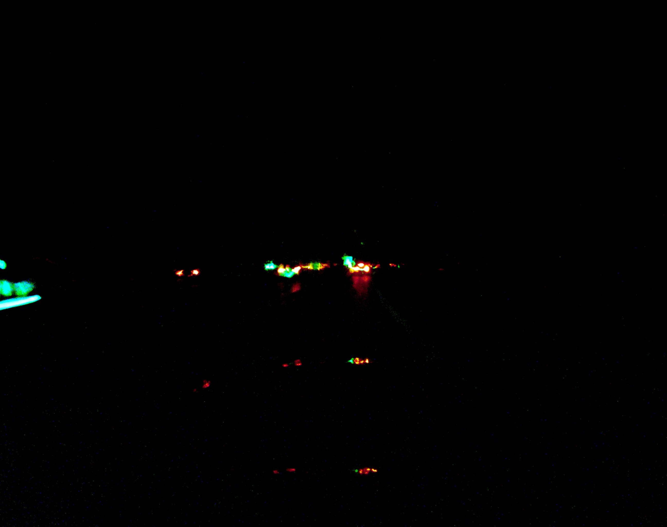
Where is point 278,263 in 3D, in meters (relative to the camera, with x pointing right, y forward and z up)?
(-5.15, 21.53, -0.10)

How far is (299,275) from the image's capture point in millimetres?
21748

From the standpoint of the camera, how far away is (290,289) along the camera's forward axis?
49.4 feet

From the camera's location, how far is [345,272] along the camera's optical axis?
2712 inches

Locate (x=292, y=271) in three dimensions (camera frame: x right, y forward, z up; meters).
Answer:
(-3.97, 21.59, -0.82)

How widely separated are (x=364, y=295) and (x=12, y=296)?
16296 mm

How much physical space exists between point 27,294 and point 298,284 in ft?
44.9

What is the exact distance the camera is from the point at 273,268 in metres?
21.6

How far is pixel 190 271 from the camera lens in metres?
20.0

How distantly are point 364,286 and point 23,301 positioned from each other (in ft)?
55.6

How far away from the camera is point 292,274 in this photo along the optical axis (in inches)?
848

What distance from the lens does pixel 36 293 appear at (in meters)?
12.6

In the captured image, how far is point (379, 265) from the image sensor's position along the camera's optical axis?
54902 millimetres

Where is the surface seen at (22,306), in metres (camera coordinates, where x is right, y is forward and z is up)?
(-11.99, 9.46, -1.67)

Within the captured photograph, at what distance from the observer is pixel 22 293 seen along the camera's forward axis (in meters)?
12.0
